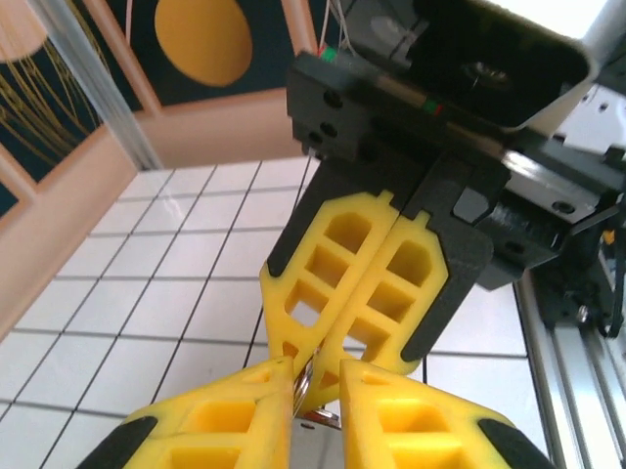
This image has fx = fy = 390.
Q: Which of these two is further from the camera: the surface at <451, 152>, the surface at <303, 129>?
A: Comparing the surface at <451, 152> with the surface at <303, 129>, the object at greater depth is the surface at <303, 129>.
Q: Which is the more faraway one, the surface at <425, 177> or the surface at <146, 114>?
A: Comparing the surface at <146, 114> and the surface at <425, 177>, the more distant object is the surface at <146, 114>.
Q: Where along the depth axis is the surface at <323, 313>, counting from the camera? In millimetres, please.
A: Looking through the camera, the surface at <323, 313> is about 106 mm away.
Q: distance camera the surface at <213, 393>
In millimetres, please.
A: In camera coordinates, the surface at <213, 393> has a depth of 73 mm.
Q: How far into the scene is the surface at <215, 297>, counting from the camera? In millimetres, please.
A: The distance between the lens and the surface at <215, 297> is 533 mm.
